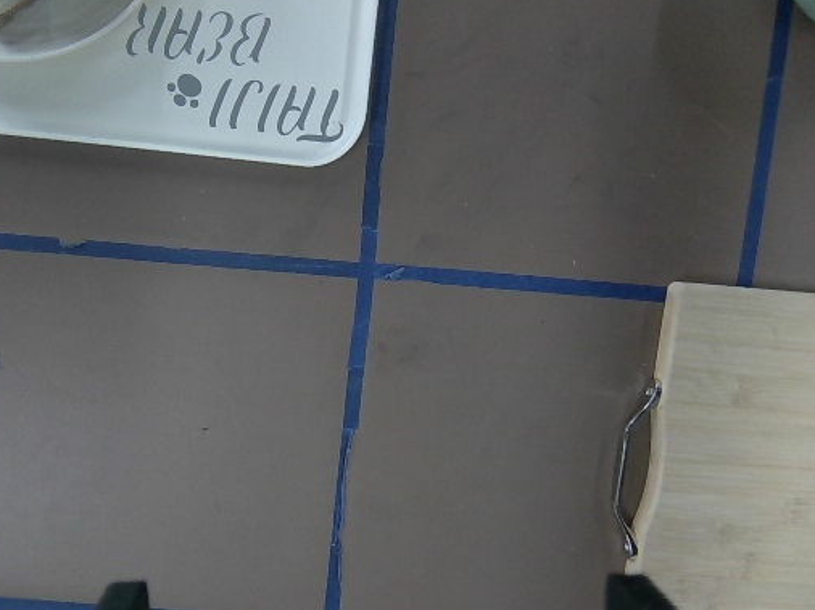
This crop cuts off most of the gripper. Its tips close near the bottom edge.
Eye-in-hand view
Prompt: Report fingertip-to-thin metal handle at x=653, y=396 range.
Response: about 36.6 centimetres

